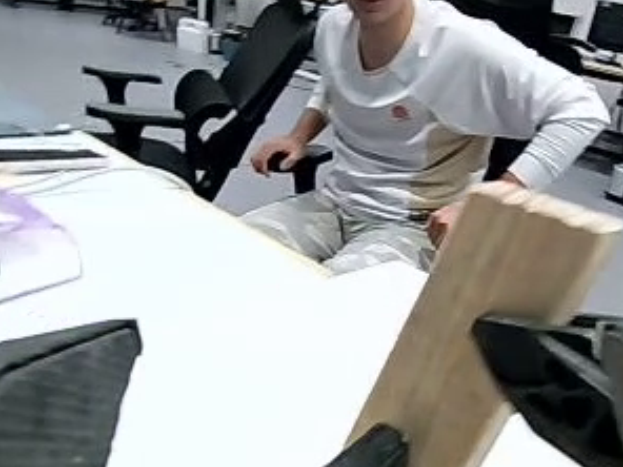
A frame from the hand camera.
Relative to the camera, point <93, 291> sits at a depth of 23.0 inches.
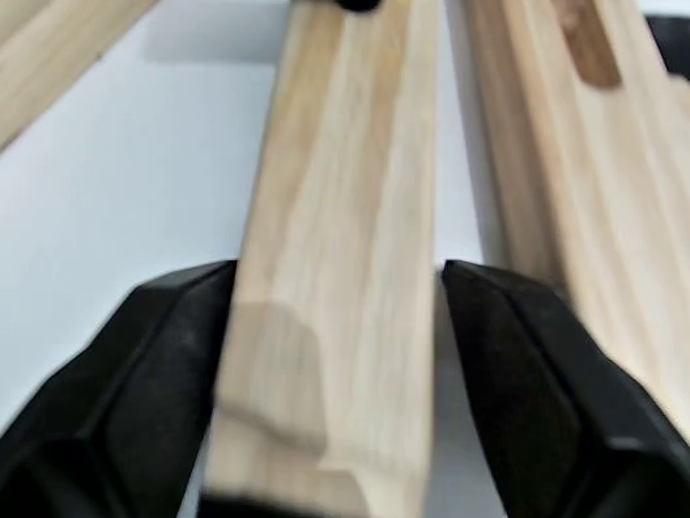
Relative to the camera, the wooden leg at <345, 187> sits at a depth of 3.3 inches.
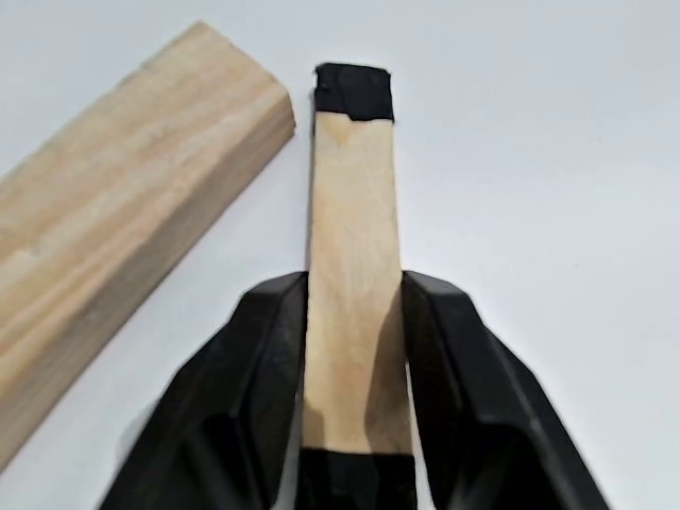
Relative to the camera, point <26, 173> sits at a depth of 3.3 inches.
